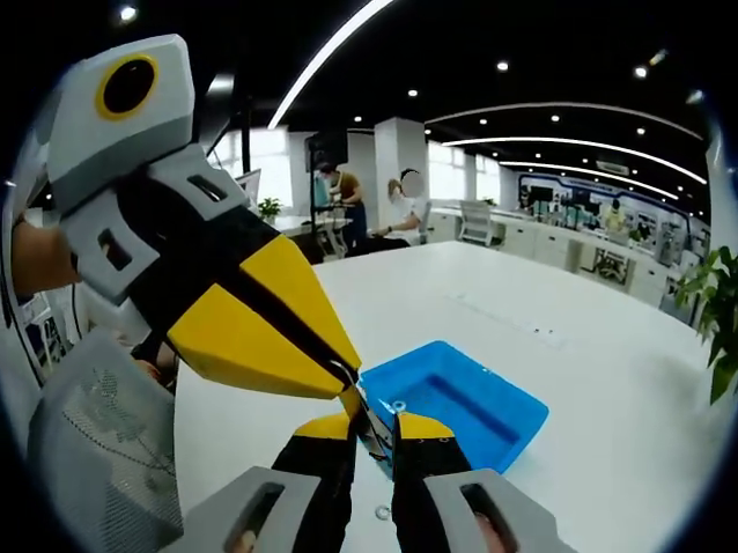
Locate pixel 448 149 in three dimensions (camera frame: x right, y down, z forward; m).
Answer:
(1.744, -2.862, 4.759)

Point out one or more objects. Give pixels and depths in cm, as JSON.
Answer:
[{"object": "tweezers", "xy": [367, 417], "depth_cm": 8.4}, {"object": "blue container", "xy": [497, 444], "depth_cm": 18.2}]

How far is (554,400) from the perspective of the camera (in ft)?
0.721

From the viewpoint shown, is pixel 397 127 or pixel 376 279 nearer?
pixel 376 279

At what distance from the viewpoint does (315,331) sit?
0.214 ft

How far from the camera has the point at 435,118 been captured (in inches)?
131.04

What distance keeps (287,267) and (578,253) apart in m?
3.275

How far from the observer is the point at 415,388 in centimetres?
27.9

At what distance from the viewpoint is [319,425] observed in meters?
0.083

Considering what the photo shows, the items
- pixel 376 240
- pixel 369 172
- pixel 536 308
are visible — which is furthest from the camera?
pixel 369 172

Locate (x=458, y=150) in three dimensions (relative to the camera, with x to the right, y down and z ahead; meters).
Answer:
(2.033, -2.925, 4.849)

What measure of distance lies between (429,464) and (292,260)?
0.076 metres

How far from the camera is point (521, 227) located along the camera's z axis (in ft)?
7.206

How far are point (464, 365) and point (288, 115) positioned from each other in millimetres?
4314

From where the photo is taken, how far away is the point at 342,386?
0.062 metres

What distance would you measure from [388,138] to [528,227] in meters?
2.520

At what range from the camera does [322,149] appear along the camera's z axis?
169.0 cm

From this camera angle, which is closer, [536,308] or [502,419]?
[502,419]
